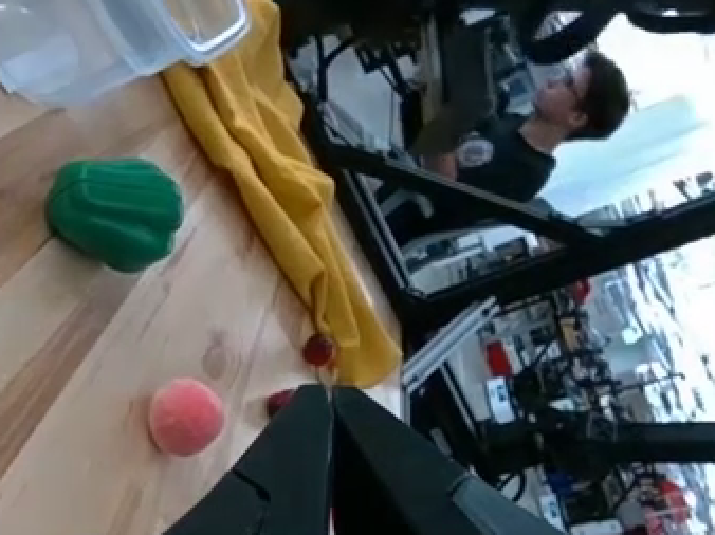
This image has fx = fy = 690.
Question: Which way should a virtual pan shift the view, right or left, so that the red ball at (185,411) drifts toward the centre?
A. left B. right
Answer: A.

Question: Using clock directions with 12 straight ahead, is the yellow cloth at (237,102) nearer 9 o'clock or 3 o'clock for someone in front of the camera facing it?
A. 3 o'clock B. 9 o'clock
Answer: A.

